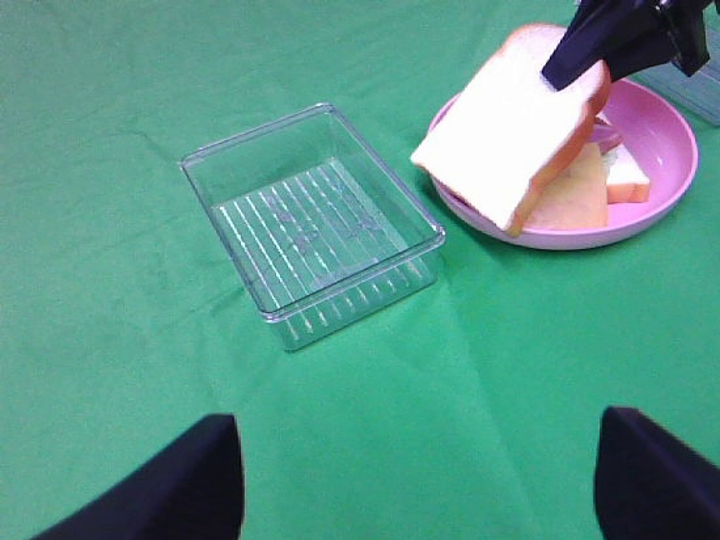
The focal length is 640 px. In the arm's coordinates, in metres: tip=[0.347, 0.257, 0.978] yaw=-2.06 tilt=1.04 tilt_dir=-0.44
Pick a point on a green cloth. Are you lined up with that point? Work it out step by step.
Green cloth: pixel (420, 444)
Spot straight below the gripper: below the picture
Error right in the picture ~ -0.010 m
Error up in the picture ~ 0.116 m
Picture right, in the arm's axes = (cos(yaw), sin(yaw)) = (cos(-2.06), sin(-2.06)) = (-0.470, -0.883)
Picture up, in the arm's axes = (-sin(yaw), cos(yaw)) = (0.883, -0.470)
Move = error right * picture right + error up * picture up = -0.010 * (-0.470, -0.883) + 0.116 * (0.883, -0.470) = (0.107, -0.046) m
Target = tip + move = (0.347, 0.257) + (0.107, -0.046) = (0.454, 0.211) m
Distance to move = sqrt(0.107**2 + (-0.046)**2) = 0.116 m
Lined up (within 0.02 m)? 0.116 >= 0.02, so no
